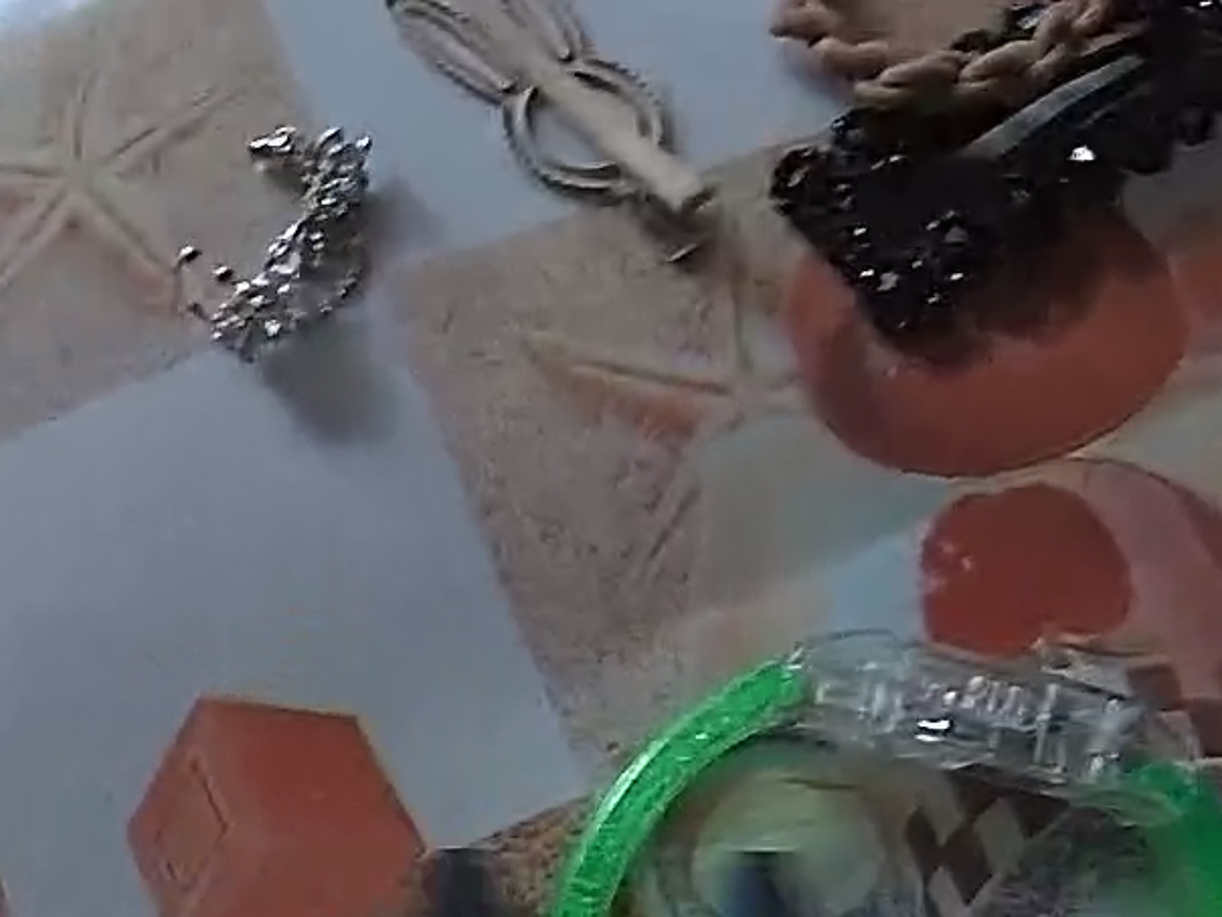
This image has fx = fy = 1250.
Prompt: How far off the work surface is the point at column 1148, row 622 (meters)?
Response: 0.000 meters

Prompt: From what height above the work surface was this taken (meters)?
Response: 0.133 meters

